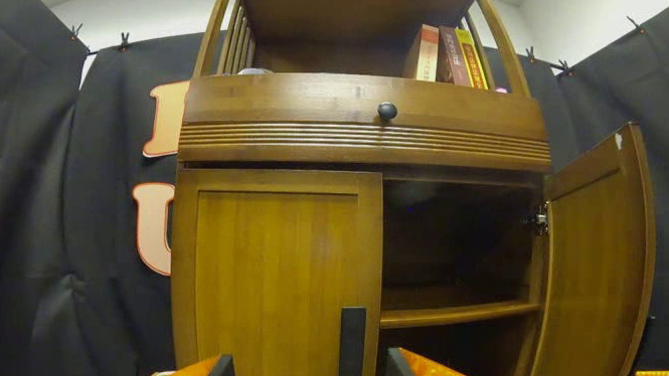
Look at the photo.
Guess how far the surface at 95,163 is from the lens. I need it in cm. Digits only.
88.7
For this image, determine the depth of the surface at 328,283. I need it in cm. Digits only.
41.0
Determine whether the surface at 66,361 is positioned farther from the camera than the surface at 248,348. Yes or no?
Yes
What's the camera depth reading for the surface at 355,252? I need it in cm. Digits only.
42.0
i need the depth for the surface at 573,204
I need it in cm. Digits only.
37.6
How long would a straight line from the surface at 328,283 to the surface at 95,163 be? I need it in cm. Digits only.
97.7
